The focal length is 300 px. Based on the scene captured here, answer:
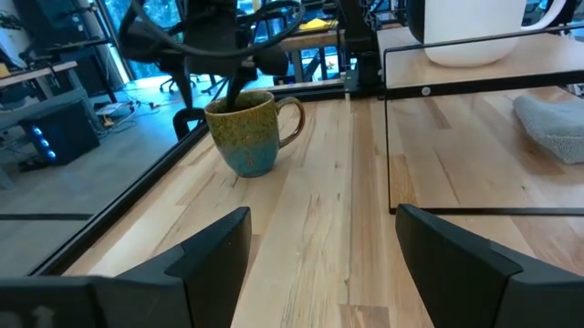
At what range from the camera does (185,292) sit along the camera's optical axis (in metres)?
0.06

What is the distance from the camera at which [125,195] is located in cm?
44.5

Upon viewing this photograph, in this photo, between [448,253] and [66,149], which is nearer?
[448,253]

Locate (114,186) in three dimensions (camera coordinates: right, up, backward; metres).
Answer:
(-1.471, -0.158, -2.391)

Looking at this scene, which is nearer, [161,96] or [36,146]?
[36,146]

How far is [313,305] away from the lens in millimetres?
259

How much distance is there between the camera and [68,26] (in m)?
3.60

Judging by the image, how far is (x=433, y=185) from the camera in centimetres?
38.2

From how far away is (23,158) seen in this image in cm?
308.1

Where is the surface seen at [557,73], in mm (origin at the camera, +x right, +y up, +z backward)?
(222, 79, -247)

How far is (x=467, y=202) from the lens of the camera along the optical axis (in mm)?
343

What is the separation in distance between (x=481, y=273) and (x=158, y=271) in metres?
0.07

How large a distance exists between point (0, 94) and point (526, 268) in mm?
4276

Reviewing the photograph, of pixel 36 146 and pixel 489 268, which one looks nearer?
pixel 489 268

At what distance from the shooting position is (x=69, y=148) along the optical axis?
3.00 meters

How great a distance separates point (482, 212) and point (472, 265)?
12.24 inches

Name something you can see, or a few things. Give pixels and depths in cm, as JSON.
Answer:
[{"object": "olive-brown mug", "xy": [246, 132], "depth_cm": 40.8}]

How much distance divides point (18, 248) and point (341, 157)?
235.8 cm
